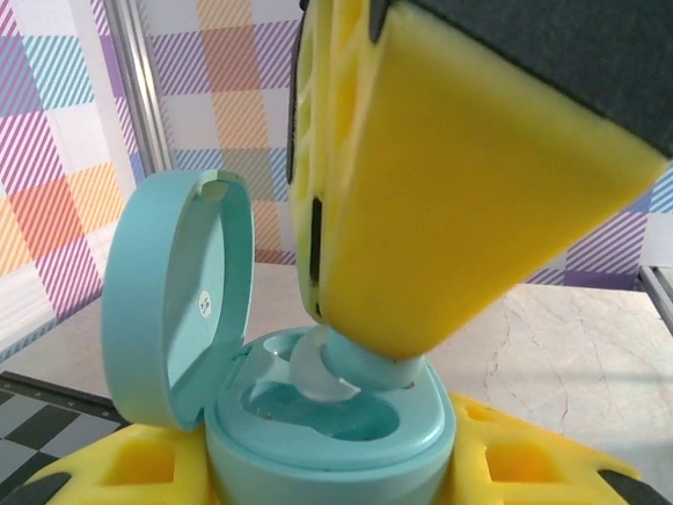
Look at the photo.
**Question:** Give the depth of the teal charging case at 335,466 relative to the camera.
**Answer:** 57 millimetres

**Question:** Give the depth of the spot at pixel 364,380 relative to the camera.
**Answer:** 69 millimetres

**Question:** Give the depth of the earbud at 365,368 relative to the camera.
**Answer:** 69 millimetres

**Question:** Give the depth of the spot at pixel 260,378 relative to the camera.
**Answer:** 73 millimetres

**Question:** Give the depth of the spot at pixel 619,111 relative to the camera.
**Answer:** 43 millimetres

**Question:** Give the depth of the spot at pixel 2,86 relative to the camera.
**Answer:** 529 millimetres

